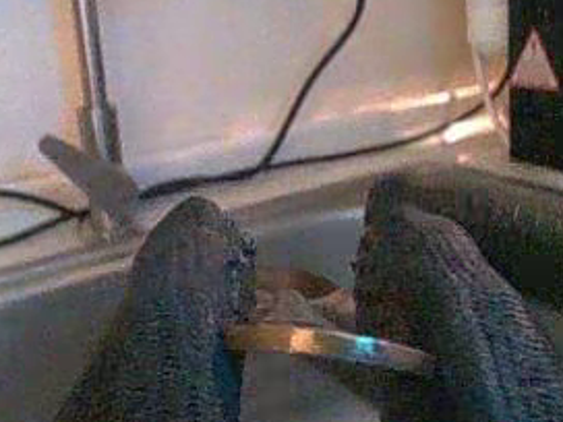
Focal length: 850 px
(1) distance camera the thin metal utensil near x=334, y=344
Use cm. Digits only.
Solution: 7.5
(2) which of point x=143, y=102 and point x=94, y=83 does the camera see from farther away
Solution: point x=143, y=102
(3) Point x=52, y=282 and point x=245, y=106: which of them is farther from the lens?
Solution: point x=245, y=106
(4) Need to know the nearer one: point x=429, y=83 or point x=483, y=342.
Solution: point x=483, y=342
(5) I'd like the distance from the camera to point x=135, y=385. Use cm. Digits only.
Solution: 6.8
